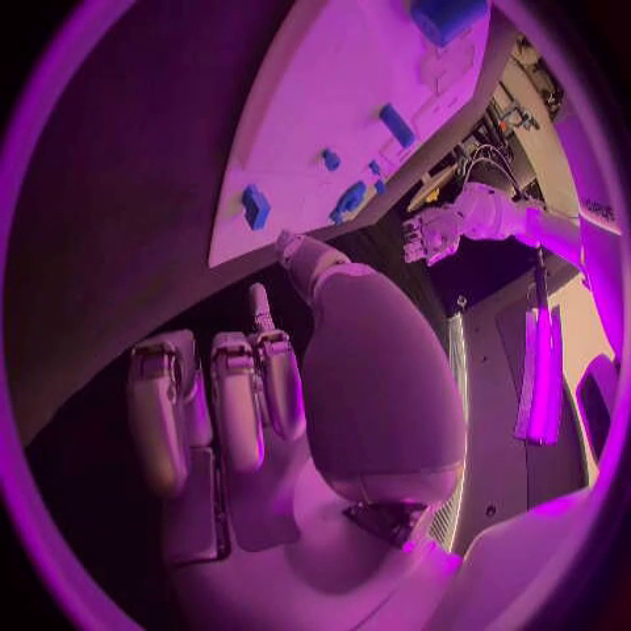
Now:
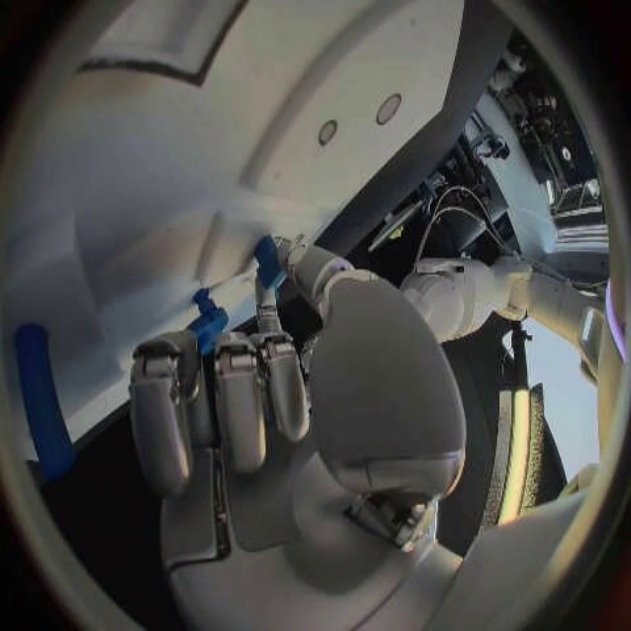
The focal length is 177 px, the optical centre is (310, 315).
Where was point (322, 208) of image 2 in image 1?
[418, 142]
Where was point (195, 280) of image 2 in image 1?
[378, 152]
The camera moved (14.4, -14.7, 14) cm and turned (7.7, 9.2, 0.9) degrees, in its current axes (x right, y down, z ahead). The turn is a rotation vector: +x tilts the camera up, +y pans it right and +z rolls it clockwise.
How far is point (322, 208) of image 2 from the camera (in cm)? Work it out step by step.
In image 1: (418, 142)
Lens distortion: too large to triangulate
Depth by eye ≈ 15.6 cm
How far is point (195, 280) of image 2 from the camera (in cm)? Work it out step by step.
In image 1: (378, 152)
Lens distortion: too large to triangulate
Depth by eye ≈ 11.0 cm
